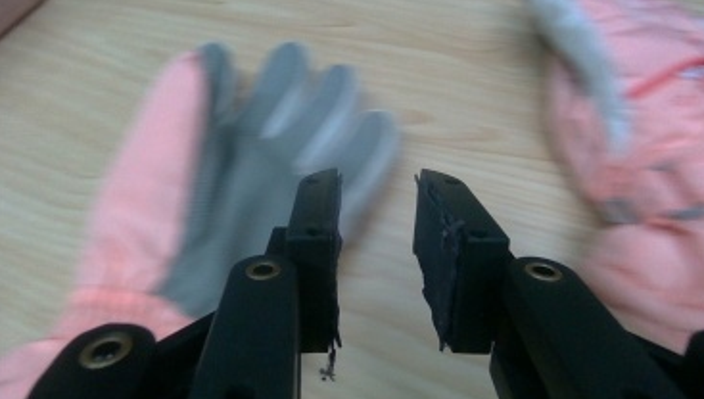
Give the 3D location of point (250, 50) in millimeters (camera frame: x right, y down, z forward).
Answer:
(-65, -95, 262)

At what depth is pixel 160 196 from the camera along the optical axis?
162 mm

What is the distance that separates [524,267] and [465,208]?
17 mm

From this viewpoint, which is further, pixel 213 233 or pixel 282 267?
pixel 213 233

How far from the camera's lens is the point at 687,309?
136 mm

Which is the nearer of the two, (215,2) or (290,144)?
(290,144)

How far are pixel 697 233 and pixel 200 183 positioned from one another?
0.178 meters

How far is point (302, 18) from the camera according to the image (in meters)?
0.275

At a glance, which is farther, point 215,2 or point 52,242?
point 215,2

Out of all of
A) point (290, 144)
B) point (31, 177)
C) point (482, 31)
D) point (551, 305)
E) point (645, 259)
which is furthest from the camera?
point (482, 31)

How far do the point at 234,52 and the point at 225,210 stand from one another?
0.142 metres

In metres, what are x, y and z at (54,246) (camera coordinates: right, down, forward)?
(-0.149, 0.024, 0.202)

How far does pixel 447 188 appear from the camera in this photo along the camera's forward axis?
0.302 ft

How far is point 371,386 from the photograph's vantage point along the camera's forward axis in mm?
163

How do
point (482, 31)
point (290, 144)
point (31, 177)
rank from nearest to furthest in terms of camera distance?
point (290, 144), point (31, 177), point (482, 31)

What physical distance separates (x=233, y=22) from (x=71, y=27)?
12.1cm

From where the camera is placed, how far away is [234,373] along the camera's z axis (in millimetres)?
50

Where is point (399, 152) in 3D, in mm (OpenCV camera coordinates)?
(25, -24, 216)

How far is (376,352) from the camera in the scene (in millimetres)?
169

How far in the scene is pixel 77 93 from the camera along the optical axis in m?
0.255

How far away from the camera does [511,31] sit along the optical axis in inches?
10.05

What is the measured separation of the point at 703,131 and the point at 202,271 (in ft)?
0.627

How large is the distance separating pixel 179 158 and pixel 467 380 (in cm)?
14.2
